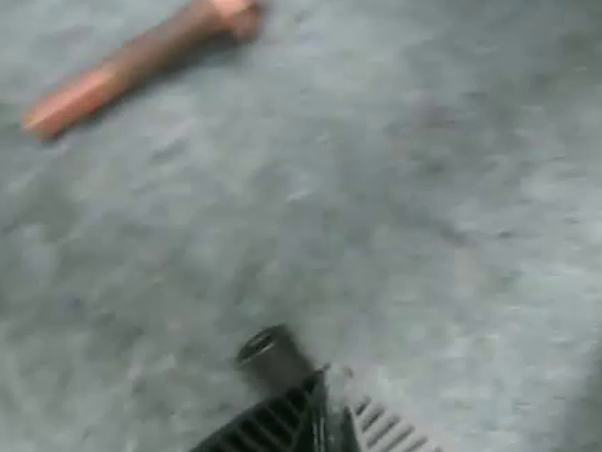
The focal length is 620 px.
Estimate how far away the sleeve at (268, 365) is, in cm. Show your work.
Real span ≈ 2.1 cm
Edges: (249, 379), (298, 345)
Apparent span = √((298 - 249)² + (379 - 345)²) = 60 px
Depth = focal length × real span / apparent span = 620 × 2.1 / 60 = 21.7 cm
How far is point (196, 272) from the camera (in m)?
0.204
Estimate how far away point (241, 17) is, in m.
0.166
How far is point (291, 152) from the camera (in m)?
0.186
